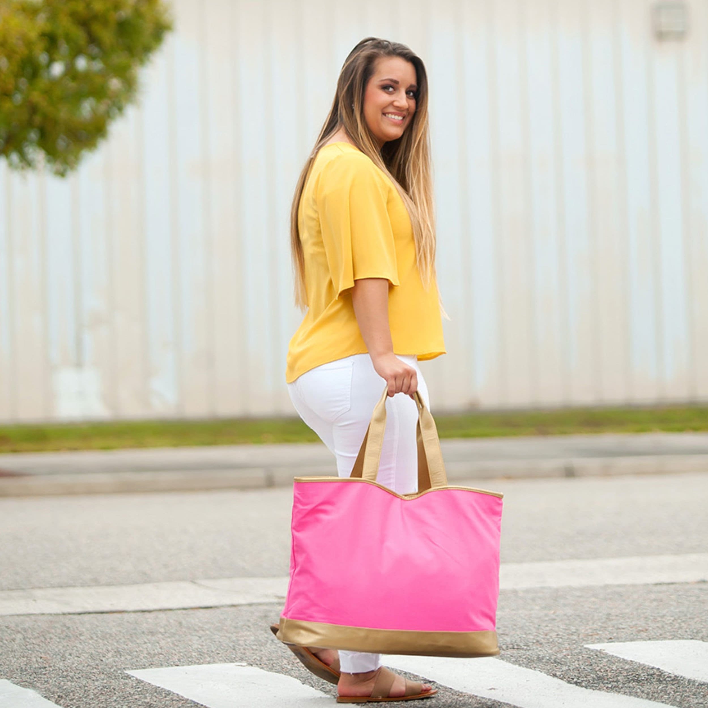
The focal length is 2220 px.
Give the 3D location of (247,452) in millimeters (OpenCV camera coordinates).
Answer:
(-1190, 1104, 24913)

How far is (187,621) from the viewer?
909cm

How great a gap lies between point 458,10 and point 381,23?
1300 millimetres

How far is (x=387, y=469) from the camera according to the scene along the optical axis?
20.4ft

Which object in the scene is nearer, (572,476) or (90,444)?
(572,476)

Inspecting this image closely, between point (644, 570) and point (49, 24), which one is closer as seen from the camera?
point (644, 570)

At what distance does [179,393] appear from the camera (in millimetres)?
35855

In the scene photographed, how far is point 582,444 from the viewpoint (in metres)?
24.7

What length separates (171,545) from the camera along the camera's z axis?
13.2 meters

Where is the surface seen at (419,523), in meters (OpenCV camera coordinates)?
(0.17, 0.44, 5.79)

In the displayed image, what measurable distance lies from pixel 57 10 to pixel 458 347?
1509 cm

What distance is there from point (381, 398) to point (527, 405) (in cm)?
3054

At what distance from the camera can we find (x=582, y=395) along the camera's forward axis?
1446 inches

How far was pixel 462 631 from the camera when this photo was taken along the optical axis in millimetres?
5715

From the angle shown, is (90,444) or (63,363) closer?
(90,444)

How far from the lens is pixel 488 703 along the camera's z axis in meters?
6.46

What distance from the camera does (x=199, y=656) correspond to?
7.86 metres

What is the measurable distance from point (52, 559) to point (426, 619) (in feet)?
23.1

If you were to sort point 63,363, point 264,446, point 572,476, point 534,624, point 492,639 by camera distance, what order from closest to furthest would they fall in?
point 492,639 → point 534,624 → point 572,476 → point 264,446 → point 63,363

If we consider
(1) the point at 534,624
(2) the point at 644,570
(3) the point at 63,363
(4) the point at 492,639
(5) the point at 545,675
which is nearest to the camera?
(4) the point at 492,639

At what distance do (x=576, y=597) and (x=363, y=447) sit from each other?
3.89 metres

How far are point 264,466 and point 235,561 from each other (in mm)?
9423

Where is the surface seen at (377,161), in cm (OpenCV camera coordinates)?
(7, -56, 641)
